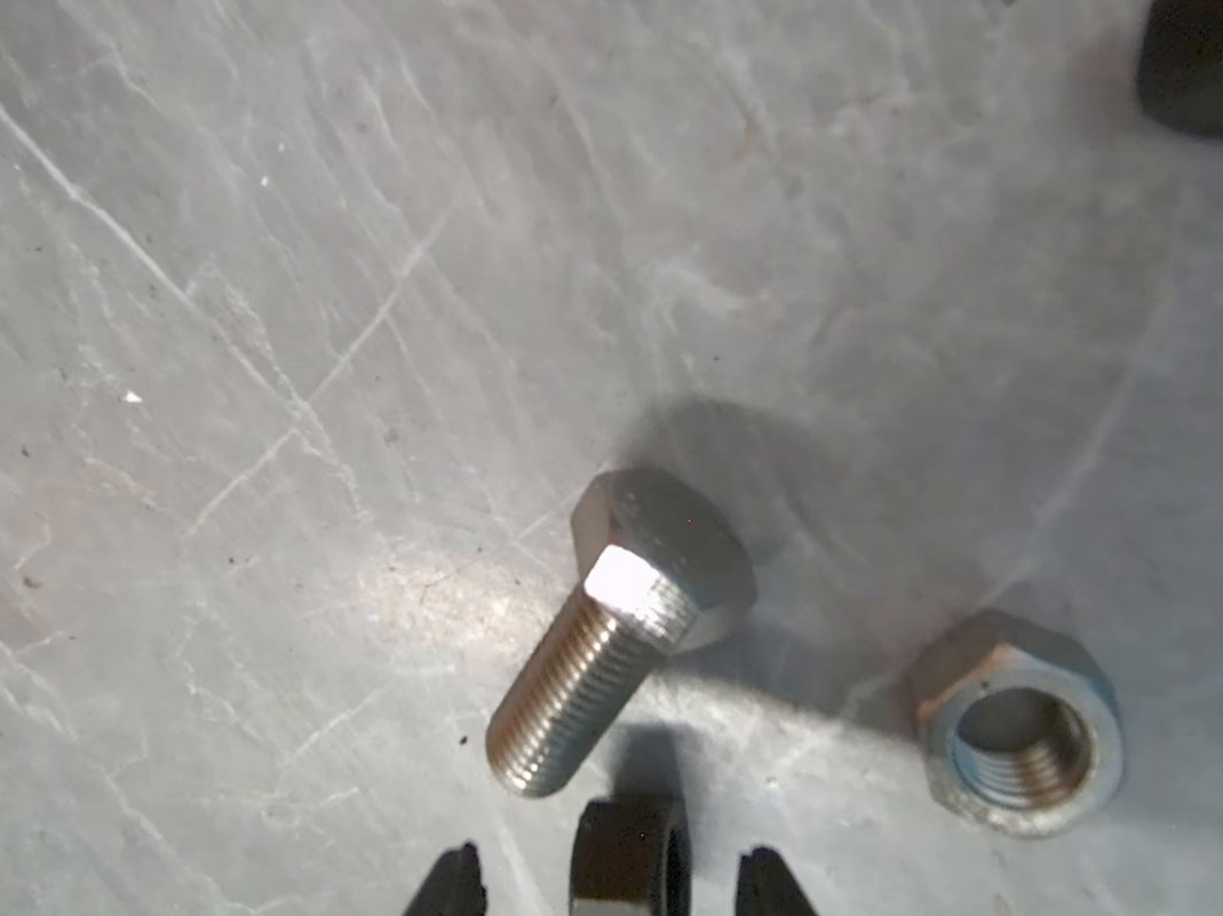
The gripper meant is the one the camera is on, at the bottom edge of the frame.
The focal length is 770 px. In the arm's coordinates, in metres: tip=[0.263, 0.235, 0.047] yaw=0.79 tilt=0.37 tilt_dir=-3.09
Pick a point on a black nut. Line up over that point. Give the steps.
Black nut: pixel (628, 845)
Going straight down, the gripper lands at: (659, 731)
Error right in the picture ≈ -0.001 m
Error up in the picture ≈ -0.008 m
Picture right, in the arm's axes = (cos(yaw), sin(yaw)) = (cos(0.79), sin(0.79)) = (0.704, 0.710)
Picture up, in the arm's axes = (-sin(yaw), cos(yaw)) = (-0.710, 0.704)
Move = error right × picture right + error up × picture up = -0.001 × (0.704, 0.710) + (-0.008) × (-0.710, 0.704) = (0.005, -0.006) m
Goal = tip + move = (0.263, 0.235) + (0.005, -0.006) = (0.268, 0.229) m
Distance to move = √(0.005² + (-0.006)²) = 0.008 m
Lined up before moving (within 0.02 m)? 0.008 < 0.02, so yes
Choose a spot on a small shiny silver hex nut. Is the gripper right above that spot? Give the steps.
Small shiny silver hex nut: pixel (1017, 721)
Going straight down, the gripper lands at: (659, 731)
Error right in the picture ≈ 0.050 m
Error up in the picture ≈ 0.013 m
Picture right, in the arm's axes = (cos(yaw), sin(yaw)) = (cos(0.79), sin(0.79)) = (0.704, 0.710)
Picture up, in the arm's axes = (-sin(yaw), cos(yaw)) = (-0.710, 0.704)
Move = error right × picture right + error up × picture up = 0.050 × (0.704, 0.710) + 0.013 × (-0.710, 0.704) = (0.026, 0.045) m
Goal = tip + move = (0.263, 0.235) + (0.026, 0.045) = (0.289, 0.280) m
Distance to move = √(0.026² + 0.045²) = 0.052 m
Lined up (within 0.02 m)? 0.052 ≥ 0.02, so no
